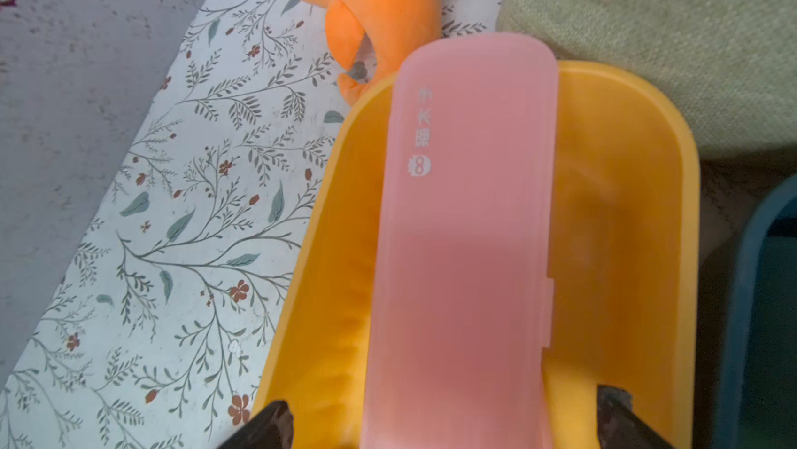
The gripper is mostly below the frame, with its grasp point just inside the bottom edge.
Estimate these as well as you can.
Determine, in the wrist camera frame, whether the TCP must shift up or down to point straight at the leaning case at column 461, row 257. up
Sideways, where's the leaning case compared to the fingertips? 0.7 centimeters to the right
how far do the fingers have to go forward to get to the leaning case 5.9 centimeters
